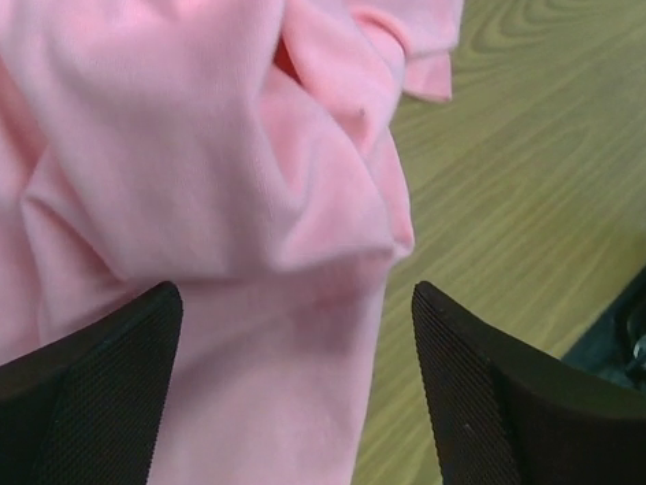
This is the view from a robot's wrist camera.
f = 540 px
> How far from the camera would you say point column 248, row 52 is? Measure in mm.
124 mm.
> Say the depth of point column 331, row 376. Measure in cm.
18.2 cm.
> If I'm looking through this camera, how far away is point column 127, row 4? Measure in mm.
125 mm.
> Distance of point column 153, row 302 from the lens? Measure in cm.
12.9 cm.
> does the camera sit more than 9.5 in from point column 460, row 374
No.
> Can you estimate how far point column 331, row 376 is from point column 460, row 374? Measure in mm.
84 mm.
